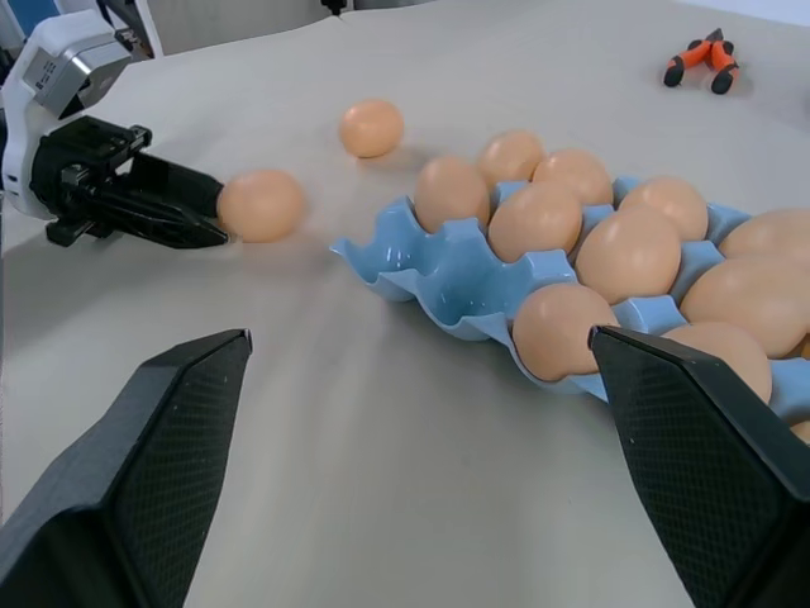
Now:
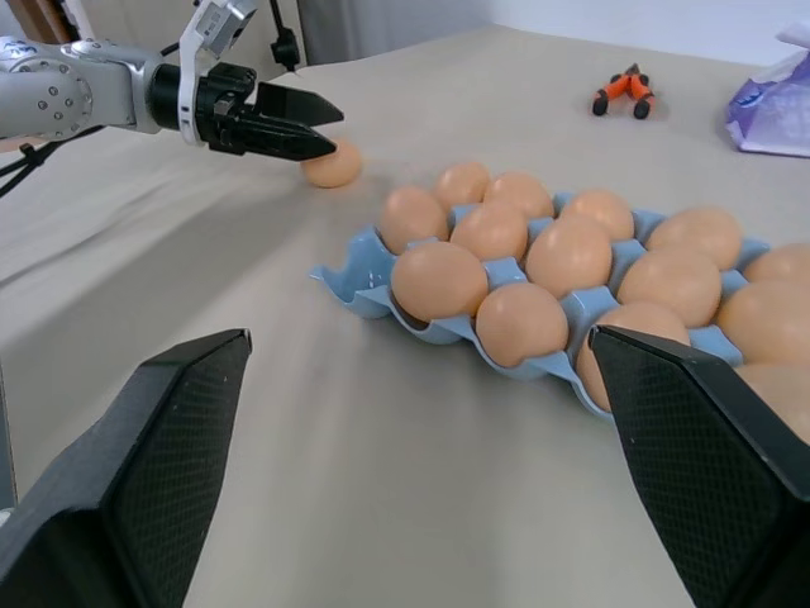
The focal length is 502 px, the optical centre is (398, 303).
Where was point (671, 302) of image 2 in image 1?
[749, 323]
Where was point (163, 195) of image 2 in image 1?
[190, 146]
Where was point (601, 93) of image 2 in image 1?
[677, 60]
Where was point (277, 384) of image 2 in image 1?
[288, 367]
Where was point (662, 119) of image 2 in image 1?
[745, 96]
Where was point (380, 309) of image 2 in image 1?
[405, 295]
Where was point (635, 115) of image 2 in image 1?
[714, 89]
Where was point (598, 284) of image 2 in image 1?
[660, 292]
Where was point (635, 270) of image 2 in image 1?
[708, 280]
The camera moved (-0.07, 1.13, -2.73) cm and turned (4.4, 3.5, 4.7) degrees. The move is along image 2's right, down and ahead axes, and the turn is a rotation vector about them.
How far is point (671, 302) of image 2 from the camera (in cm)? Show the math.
In image 1: (749, 323)
Lens distortion: small
With the camera's turn undone = (749, 323) rotated by (-4.4, -3.5, -4.7) degrees = (708, 334)
Disparity in x = 708 - 671 = 37 px
Pixels from centre = 708 - 398 = 310 px
Depth = (focal length * move right - pixels from centre * move ahead) / disparity = (502 * (-0.07) - 310 * (-2.73)) / 37 = (-35.14 - (-846.3)) / 37 = 811.16 / 37 = 21.9 cm
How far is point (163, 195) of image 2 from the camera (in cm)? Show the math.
In image 1: (190, 146)
Lens distortion: small
With the camera's turn undone = (190, 146) rotated by (-4.4, -3.5, -4.7) degrees = (147, 202)
Disparity in x = 147 - 163 = -16 px
Pixels from centre = 147 - 398 = -251 px
Depth = (focal length * move right - pixels from centre * move ahead) / disparity = (502 * (-0.07) - (-251) * (-2.73)) / (-16) = (-35.14 - 685.23) / (-16) = -720.37 / (-16) = 45.0 cm
